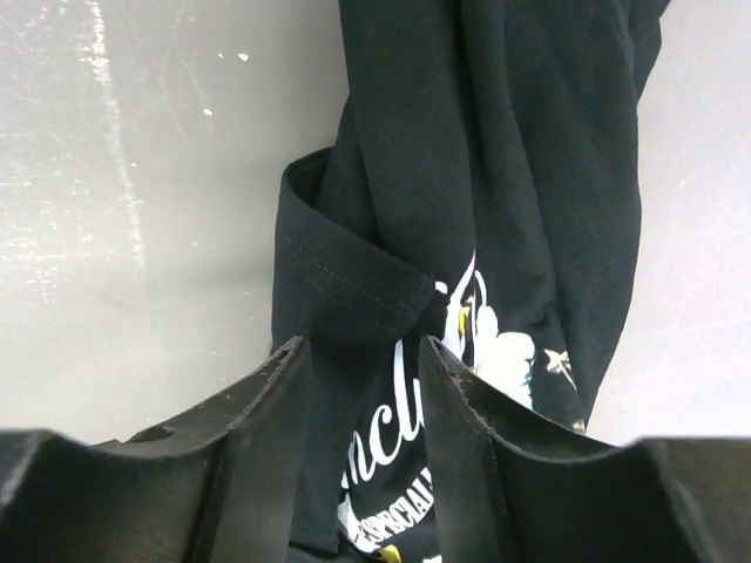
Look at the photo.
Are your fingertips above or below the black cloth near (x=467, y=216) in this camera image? below
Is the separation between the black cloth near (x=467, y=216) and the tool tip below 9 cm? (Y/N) Y
